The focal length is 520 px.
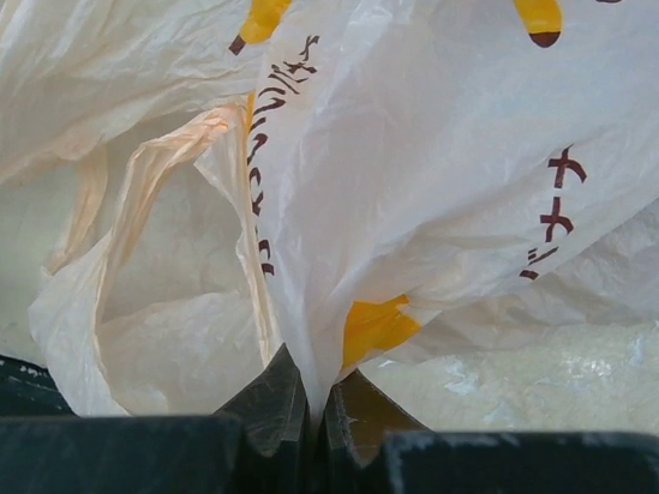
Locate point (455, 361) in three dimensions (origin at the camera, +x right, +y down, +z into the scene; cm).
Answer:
(6.9, 6.3, 28.7)

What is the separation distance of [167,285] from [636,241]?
0.769 feet

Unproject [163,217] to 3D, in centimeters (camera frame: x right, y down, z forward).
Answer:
(-9.5, -1.7, 29.7)

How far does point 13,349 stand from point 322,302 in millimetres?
337

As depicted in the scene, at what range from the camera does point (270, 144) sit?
0.10 m

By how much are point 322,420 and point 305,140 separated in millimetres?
49

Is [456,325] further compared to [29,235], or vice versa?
[29,235]

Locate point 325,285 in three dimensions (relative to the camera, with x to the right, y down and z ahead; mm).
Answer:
(-1, 7, 99)

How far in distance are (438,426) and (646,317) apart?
12.2 centimetres

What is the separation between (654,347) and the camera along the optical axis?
26.4 cm

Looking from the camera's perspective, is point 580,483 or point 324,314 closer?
point 580,483

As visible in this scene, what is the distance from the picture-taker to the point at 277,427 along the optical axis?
0.254 ft

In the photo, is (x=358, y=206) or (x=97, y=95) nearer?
(x=358, y=206)

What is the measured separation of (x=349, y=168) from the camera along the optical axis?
3.93 inches

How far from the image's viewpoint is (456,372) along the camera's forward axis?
0.29m

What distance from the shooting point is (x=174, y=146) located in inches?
6.88

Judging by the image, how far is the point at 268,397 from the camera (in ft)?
0.30

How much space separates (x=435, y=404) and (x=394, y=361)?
0.109ft

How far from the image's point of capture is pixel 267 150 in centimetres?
9.6

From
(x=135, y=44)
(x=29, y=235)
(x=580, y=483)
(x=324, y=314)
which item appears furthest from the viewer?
(x=29, y=235)

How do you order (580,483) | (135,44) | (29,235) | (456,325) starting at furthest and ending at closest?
(29,235), (456,325), (135,44), (580,483)

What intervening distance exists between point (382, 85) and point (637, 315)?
222 millimetres

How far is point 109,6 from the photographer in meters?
0.19
